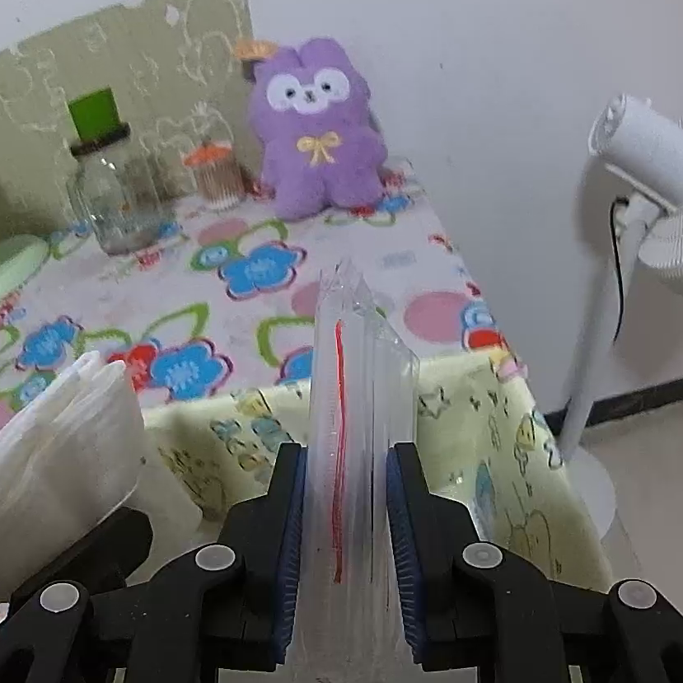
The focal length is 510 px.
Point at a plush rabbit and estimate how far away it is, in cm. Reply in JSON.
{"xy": [309, 118], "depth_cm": 50.2}
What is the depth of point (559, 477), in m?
0.151
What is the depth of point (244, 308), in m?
0.423
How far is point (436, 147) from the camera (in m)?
0.655
